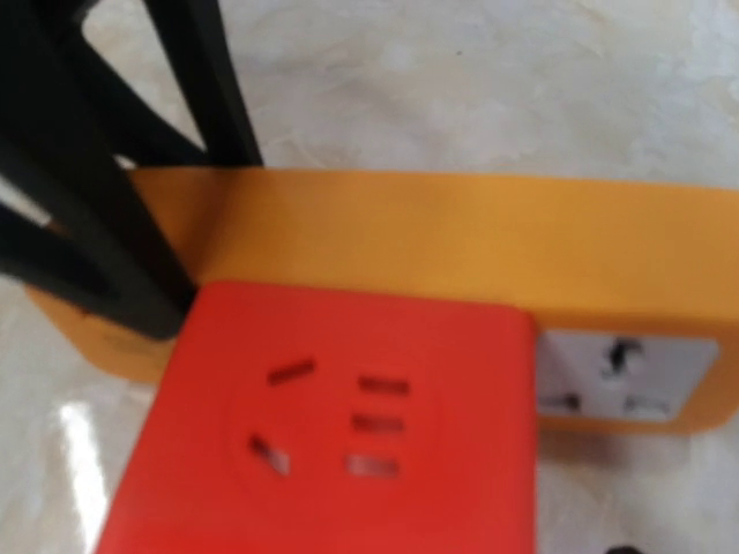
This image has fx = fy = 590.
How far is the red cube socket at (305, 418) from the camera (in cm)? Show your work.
Real span ~ 5.6 cm
Edge pixels: (148, 418), (534, 418)
Apparent span = 534 - 148 = 386 px
Depth = focal length * real span / apparent span = 590 * 5.6 / 386 = 8.6 cm
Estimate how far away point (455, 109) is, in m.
0.198
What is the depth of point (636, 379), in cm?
10.4
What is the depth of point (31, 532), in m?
0.136
